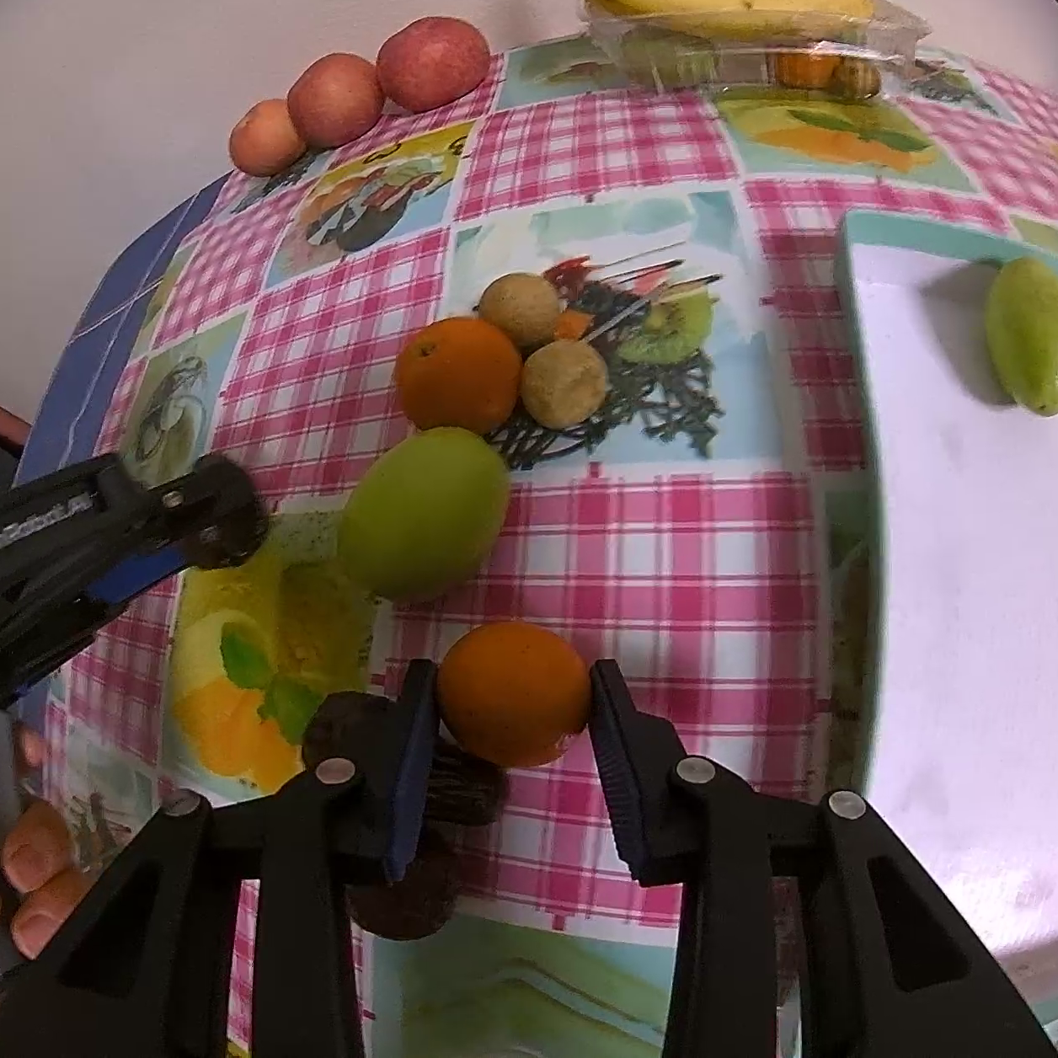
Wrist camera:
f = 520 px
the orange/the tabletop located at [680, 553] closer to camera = The orange.
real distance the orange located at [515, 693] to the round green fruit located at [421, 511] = 4.9cm.
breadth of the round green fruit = 3.9cm.
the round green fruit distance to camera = 12.3cm.
